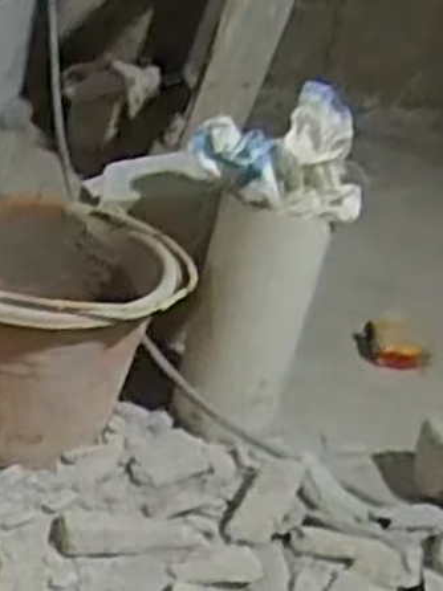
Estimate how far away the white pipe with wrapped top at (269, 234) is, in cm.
105.4
